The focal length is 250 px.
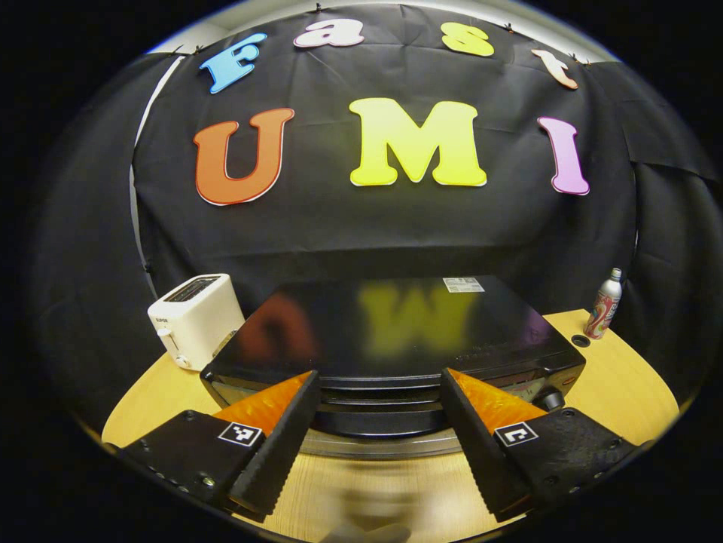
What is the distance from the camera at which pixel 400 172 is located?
0.471 meters

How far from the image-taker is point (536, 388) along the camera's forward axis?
12.0cm

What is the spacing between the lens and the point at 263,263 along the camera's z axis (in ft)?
1.712

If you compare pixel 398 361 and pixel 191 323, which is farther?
pixel 191 323

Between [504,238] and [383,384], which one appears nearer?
[383,384]

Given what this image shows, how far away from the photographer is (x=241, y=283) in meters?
0.536

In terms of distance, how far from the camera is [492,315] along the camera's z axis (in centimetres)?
18.9

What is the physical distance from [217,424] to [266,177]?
0.537 metres

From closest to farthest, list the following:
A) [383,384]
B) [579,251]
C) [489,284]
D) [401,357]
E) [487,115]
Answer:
1. [383,384]
2. [401,357]
3. [489,284]
4. [487,115]
5. [579,251]

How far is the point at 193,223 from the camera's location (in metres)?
0.496

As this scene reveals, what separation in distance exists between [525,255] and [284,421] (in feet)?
2.034

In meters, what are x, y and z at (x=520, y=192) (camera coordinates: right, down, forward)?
(0.378, -0.223, 0.461)

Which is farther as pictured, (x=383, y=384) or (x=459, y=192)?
(x=459, y=192)

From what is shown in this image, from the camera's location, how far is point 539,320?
0.546 feet

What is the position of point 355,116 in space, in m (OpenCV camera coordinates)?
(-0.024, -0.403, 0.444)

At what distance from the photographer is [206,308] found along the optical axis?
0.360 m

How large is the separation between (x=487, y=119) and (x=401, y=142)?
25.5 centimetres

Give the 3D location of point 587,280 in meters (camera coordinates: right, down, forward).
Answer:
(0.704, 0.027, 0.505)

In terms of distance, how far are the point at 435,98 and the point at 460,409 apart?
669 millimetres

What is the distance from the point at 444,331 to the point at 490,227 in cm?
42.2

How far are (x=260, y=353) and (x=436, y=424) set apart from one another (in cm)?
14.2

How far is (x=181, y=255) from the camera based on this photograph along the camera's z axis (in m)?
0.517

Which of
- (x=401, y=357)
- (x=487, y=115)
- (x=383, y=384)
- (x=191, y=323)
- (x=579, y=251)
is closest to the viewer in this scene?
(x=383, y=384)
